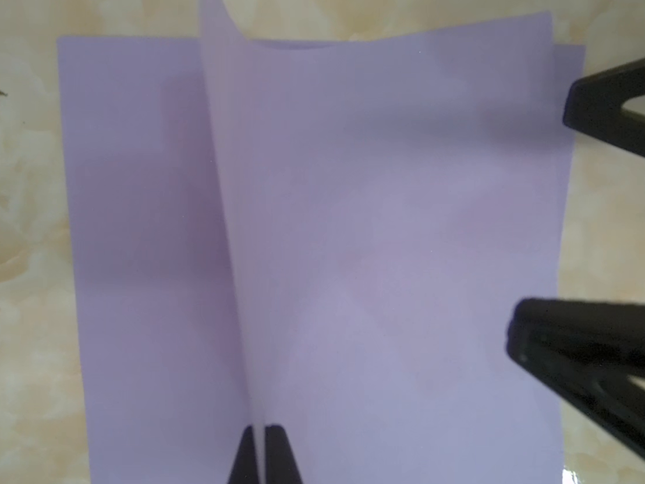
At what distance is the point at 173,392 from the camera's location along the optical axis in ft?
0.524

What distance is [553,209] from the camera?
17.5 cm

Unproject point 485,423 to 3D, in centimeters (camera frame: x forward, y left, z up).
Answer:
(19.0, -7.0, -7.5)

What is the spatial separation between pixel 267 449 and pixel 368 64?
0.125 meters

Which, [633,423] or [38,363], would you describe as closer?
[633,423]

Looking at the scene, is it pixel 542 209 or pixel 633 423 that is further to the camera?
pixel 542 209

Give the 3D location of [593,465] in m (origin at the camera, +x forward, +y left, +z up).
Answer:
(0.204, -0.122, -0.096)

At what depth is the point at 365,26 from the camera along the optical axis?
5.71 inches

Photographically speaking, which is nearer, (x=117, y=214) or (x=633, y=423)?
(x=633, y=423)

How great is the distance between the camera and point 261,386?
16.5cm

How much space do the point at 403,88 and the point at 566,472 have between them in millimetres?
181

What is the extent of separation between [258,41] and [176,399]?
0.453 ft

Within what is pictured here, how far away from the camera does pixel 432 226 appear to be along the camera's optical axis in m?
0.166

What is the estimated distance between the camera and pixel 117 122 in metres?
0.134

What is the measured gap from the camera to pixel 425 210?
16.4 centimetres

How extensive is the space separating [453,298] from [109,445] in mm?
158

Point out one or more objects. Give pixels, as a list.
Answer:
- purple sheet (348, 249)

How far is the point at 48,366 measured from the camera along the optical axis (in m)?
0.147
